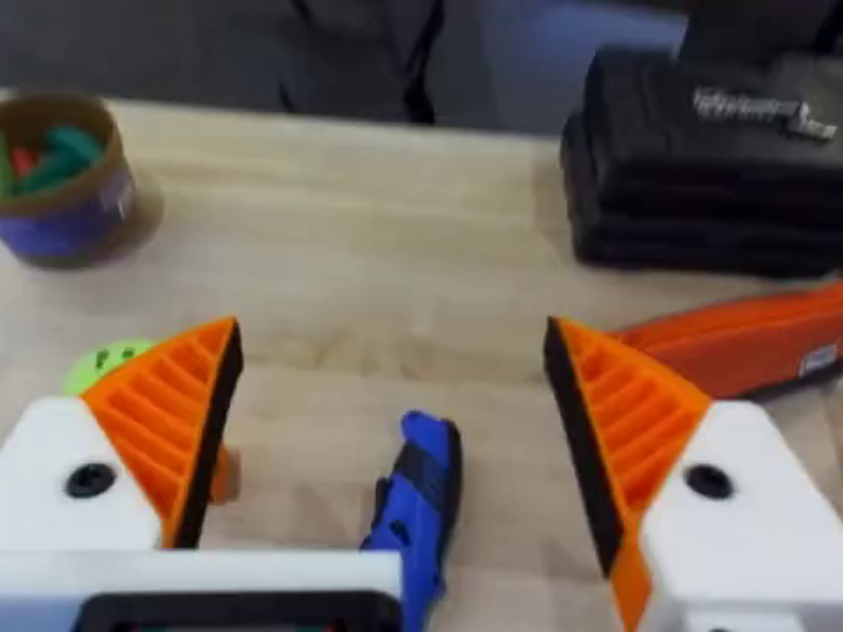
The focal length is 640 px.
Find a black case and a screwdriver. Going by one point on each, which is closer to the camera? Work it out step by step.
Black case: pixel (719, 158), depth ≈ 48.4 cm
Screwdriver: pixel (420, 501), depth ≈ 41.0 cm
Depths: 41.0 < 48.4
Closer: screwdriver
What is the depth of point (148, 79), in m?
2.09
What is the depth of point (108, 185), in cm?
52.1
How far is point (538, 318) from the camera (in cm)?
54.0
